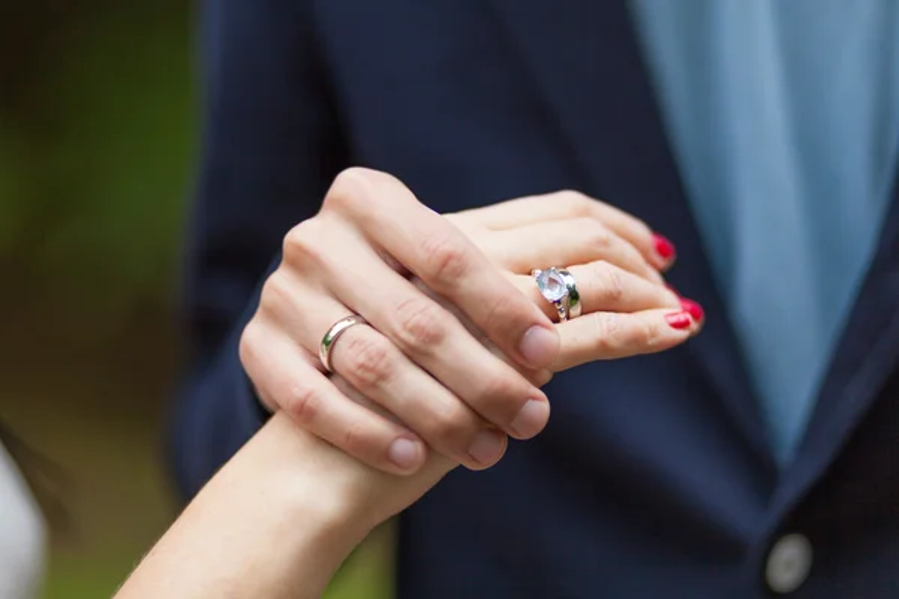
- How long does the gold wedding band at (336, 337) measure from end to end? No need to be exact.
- 2cm
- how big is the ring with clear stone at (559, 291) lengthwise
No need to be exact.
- 2cm
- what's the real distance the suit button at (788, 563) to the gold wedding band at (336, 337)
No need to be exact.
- 20cm
